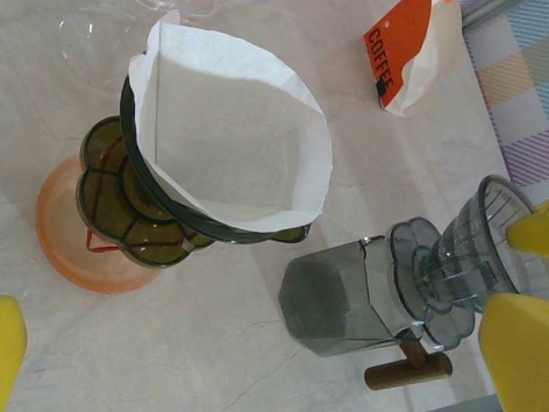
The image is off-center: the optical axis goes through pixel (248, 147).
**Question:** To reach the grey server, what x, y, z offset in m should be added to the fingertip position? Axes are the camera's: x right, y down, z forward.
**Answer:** [0.072, 0.085, 0.258]

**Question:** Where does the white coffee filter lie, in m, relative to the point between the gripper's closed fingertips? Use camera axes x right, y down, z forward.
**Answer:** [-0.009, -0.039, 0.155]

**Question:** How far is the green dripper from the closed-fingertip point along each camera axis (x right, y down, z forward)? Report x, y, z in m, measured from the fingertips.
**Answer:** [-0.058, 0.000, 0.161]

